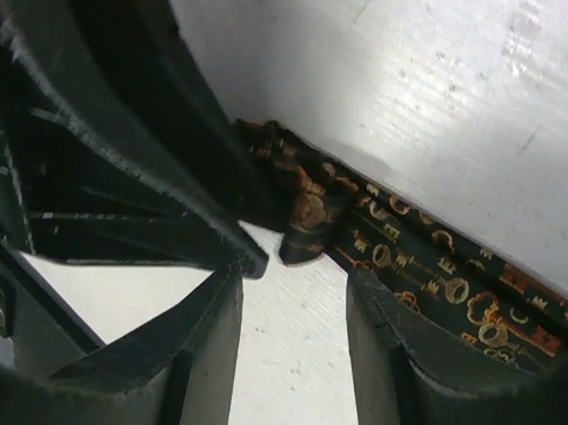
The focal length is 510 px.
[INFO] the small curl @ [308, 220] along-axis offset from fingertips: 3.7 cm
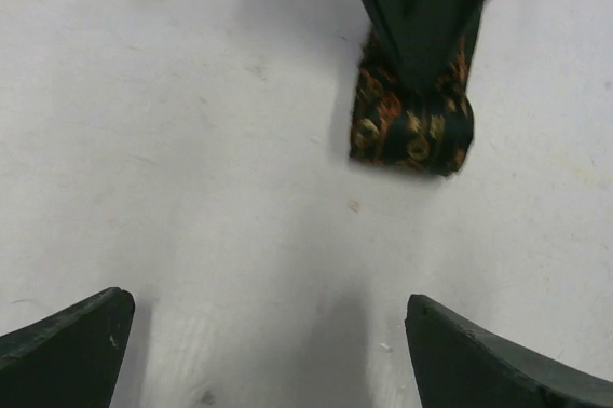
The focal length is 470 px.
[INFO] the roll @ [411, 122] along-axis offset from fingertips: 6.6 cm
